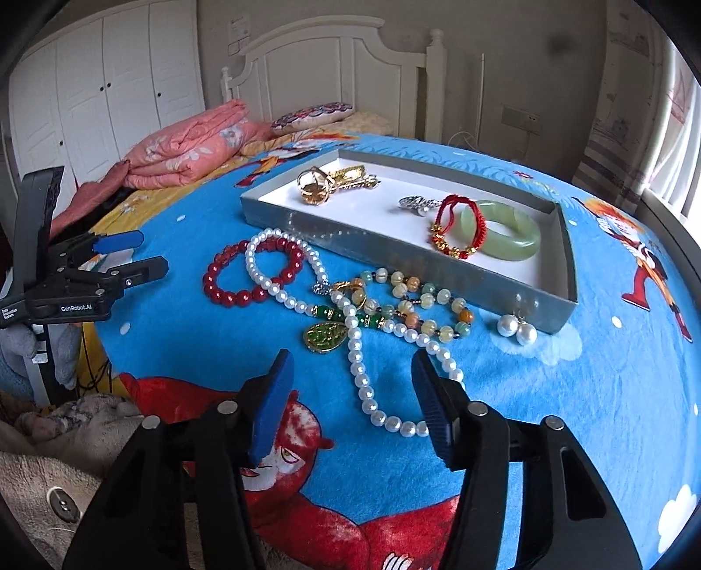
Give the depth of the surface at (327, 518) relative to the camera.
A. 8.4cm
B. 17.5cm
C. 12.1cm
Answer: A. 8.4cm
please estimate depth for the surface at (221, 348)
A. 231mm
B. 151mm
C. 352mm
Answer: B. 151mm
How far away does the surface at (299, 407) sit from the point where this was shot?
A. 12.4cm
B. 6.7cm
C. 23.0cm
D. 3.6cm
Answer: A. 12.4cm
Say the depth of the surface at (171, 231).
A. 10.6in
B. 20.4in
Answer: A. 10.6in
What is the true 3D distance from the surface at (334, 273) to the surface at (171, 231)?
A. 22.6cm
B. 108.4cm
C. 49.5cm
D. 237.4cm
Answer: A. 22.6cm
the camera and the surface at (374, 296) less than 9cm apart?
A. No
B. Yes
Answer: A. No
